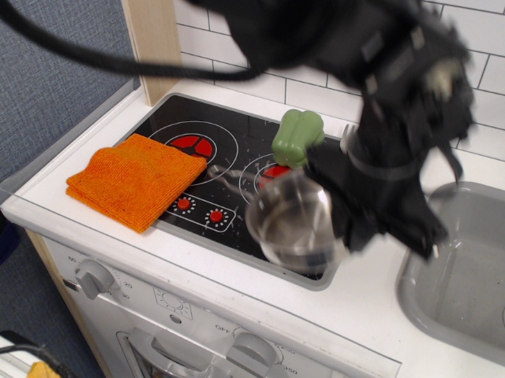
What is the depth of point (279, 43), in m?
0.142
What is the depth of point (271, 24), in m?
0.137
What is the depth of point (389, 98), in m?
0.191
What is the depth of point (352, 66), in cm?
17.5
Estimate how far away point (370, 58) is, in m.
0.175
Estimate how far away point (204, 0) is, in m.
0.121
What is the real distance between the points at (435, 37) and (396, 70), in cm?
1.7
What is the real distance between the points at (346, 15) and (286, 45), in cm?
1.9
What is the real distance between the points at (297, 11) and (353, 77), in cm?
5.2
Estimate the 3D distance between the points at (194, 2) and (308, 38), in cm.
3.6
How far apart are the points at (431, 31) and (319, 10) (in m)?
0.055
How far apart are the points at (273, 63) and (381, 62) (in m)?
0.046
